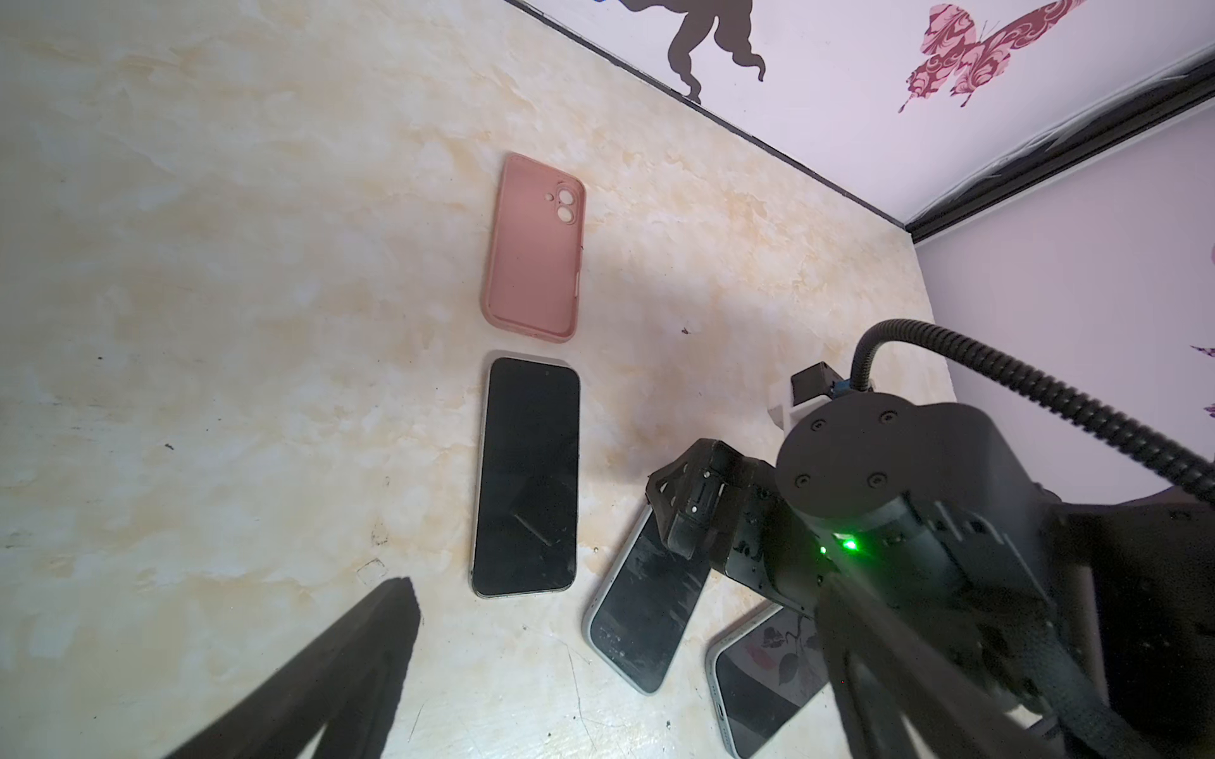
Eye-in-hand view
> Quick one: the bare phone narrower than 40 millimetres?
No.
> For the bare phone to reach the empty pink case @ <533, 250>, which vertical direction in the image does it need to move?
Up.
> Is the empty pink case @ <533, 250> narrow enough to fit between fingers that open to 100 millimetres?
Yes.
